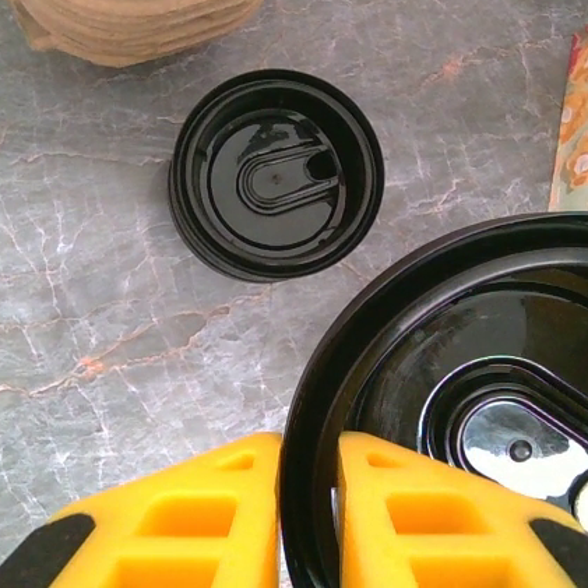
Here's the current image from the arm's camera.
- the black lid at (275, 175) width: 9.0 cm
